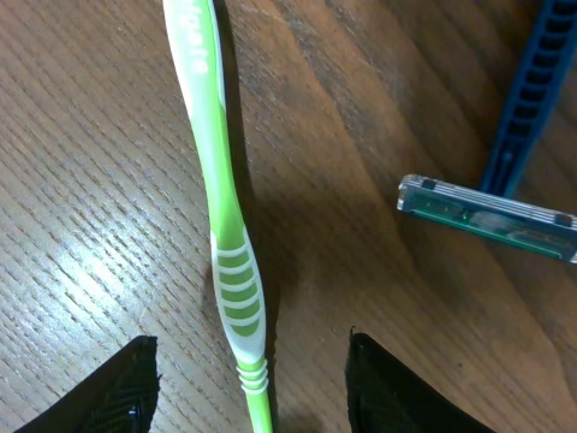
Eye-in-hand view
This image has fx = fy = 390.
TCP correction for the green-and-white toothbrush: 1mm right, 3mm up.
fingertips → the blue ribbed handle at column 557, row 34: 115mm.
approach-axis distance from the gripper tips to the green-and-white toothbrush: 14mm.
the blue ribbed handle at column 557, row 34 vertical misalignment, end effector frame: 71mm up.
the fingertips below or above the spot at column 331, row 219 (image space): Below.
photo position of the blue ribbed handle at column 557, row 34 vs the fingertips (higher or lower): Higher.
